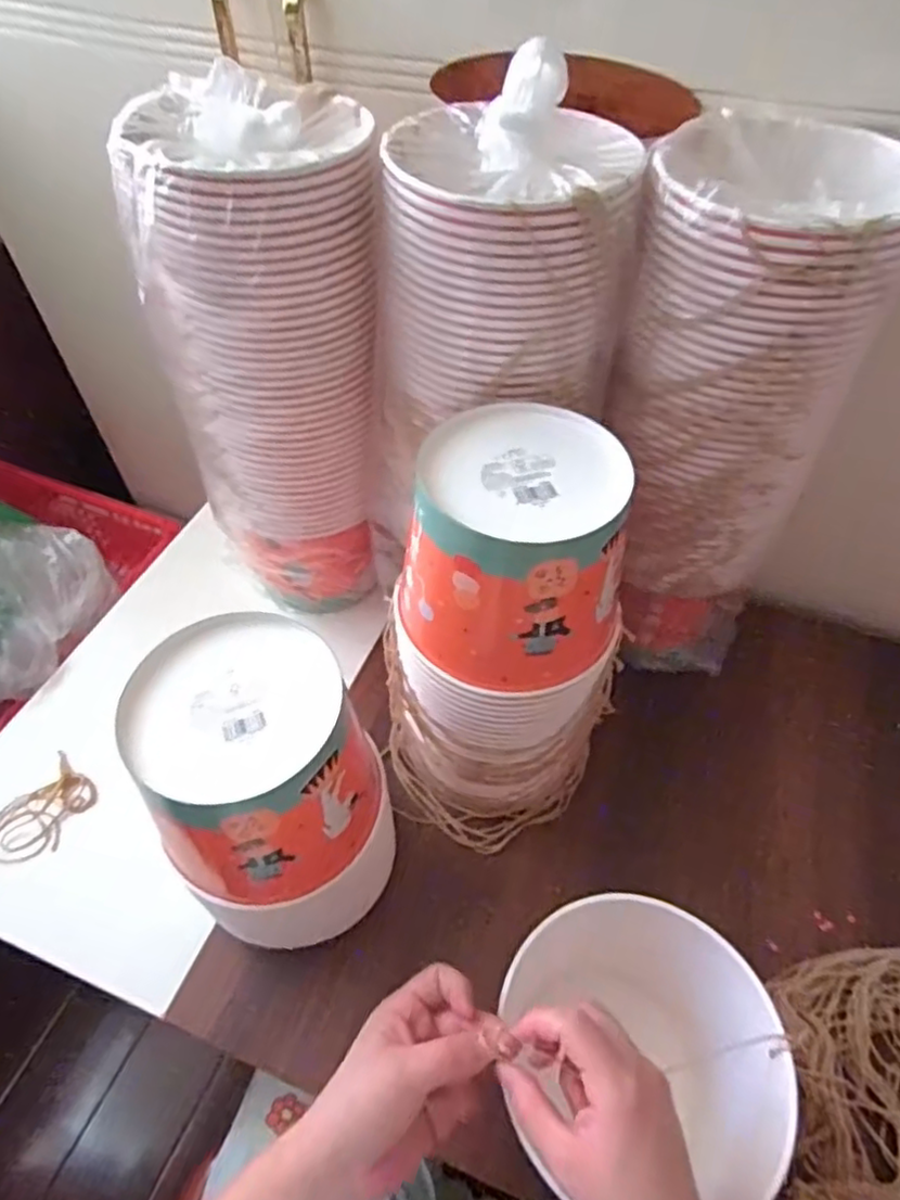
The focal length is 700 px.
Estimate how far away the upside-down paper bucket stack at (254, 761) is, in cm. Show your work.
Endpoints: (188, 625), (336, 937)
Actual size ≈ 24.7 cm
Size in pixels = √((336 − 188)² + (937 − 625)²) = 345 px
Distance from the camera = focal length × actual size ÷ size in pixels = 700 × 24.7 ÷ 345 = 50.1 cm
